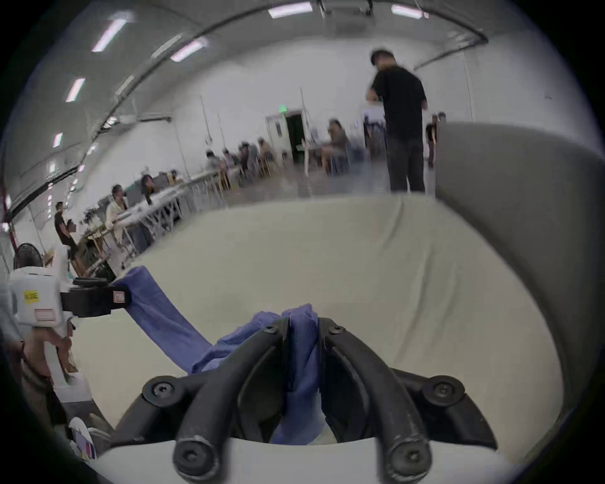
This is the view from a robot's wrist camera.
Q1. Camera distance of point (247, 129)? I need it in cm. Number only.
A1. 593.5

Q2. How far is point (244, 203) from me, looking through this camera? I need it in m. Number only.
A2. 3.248

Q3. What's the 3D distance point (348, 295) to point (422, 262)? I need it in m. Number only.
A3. 0.290

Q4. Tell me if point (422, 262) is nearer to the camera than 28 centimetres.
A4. No.

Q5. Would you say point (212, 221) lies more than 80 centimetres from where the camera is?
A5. Yes.

